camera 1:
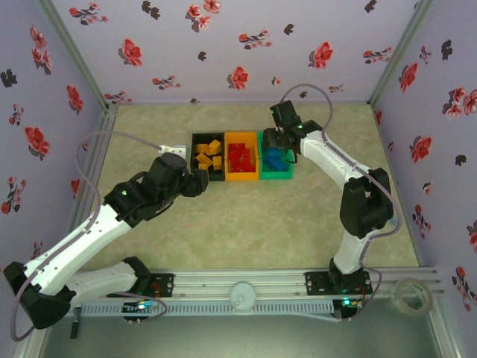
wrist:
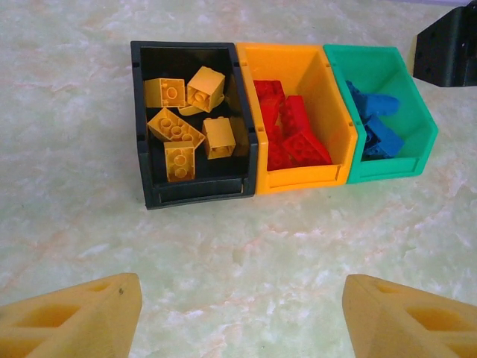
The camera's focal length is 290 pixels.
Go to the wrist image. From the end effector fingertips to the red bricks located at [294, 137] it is 28.1 centimetres.
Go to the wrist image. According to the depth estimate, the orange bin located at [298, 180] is 34.7 centimetres from the camera.
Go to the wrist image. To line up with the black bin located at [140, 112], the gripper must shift left.
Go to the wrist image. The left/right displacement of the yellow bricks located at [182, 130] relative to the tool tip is 7.6 centimetres to the left.
